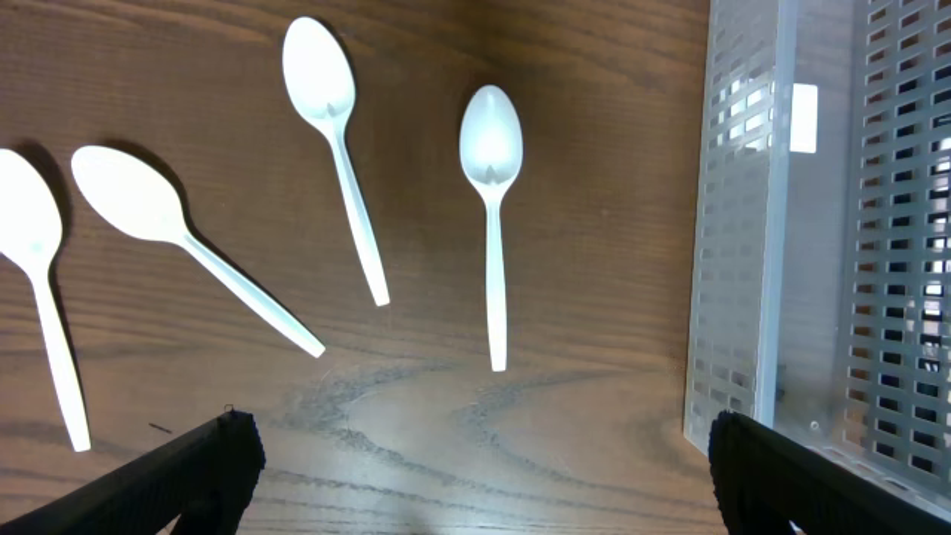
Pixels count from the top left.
1. Is the utensil handle near (259,302) to your left, gripper-wise? Answer yes or no.
Yes
2. wrist view, how much up or down to line the jaws with the spoon near (491,135)?
17 millimetres up
3. Along the approach axis, how far is the spoon near (491,135) ahead of the jaws?
Roughly 217 millimetres
